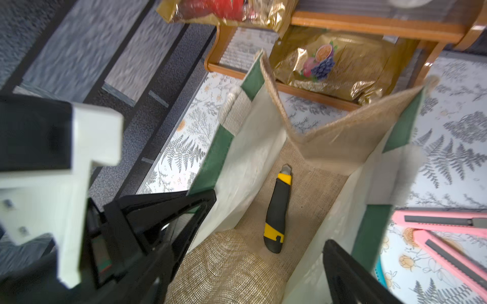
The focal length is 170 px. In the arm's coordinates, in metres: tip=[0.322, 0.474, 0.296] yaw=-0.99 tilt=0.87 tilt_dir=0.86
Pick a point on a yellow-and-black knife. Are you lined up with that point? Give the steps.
Yellow-and-black knife: pixel (274, 227)
Spot straight below the gripper: (288, 231)
Error right in the picture ≈ -0.024 m
Error up in the picture ≈ 0.006 m
Picture right, in the arm's axes = (cos(yaw), sin(yaw)) = (cos(-0.99), sin(-0.99)) = (0.549, -0.836)
Picture up, in the arm's axes = (-sin(yaw), cos(yaw)) = (0.836, 0.549)
Move = error right × picture right + error up × picture up = -0.024 × (0.549, -0.836) + 0.006 × (0.836, 0.549) = (-0.008, 0.023) m
Target = tip + move = (0.322, 0.474) + (-0.008, 0.023) = (0.314, 0.497) m
Length of the move = √((-0.008)² + 0.023²) = 0.024 m
Lined up (within 0.02 m)? 0.024 ≥ 0.02, so no
